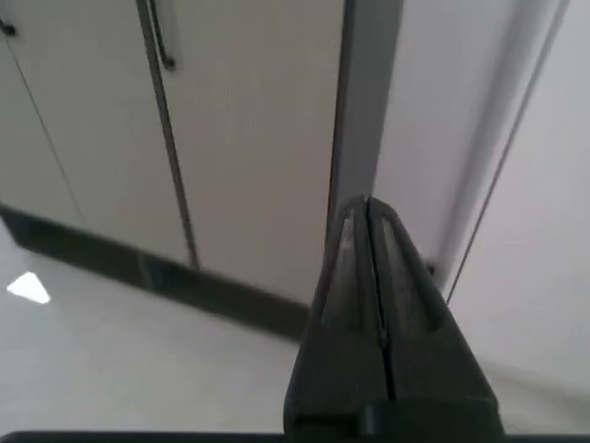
more distant of the surface at column 323, row 174 / the surface at column 307, row 31: The surface at column 323, row 174.
more distant of the surface at column 193, row 278 / the surface at column 301, row 51: The surface at column 193, row 278.
more distant of the surface at column 175, row 353 / the surface at column 563, row 91: The surface at column 175, row 353.
